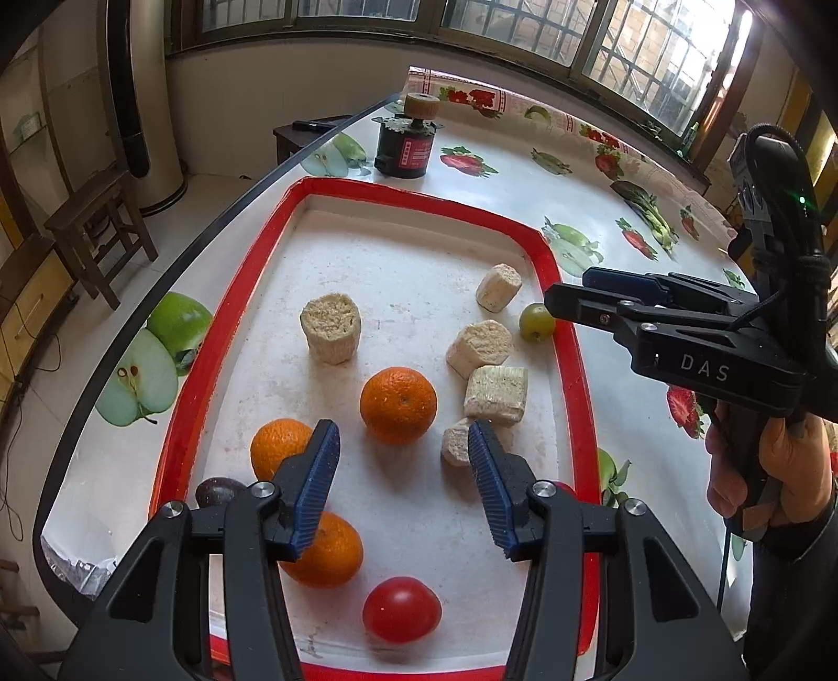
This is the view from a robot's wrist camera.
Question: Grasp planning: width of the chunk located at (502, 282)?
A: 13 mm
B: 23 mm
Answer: B

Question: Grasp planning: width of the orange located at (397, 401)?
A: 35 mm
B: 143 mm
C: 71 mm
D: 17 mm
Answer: A

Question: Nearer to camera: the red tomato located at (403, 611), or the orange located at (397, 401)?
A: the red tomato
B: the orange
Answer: A

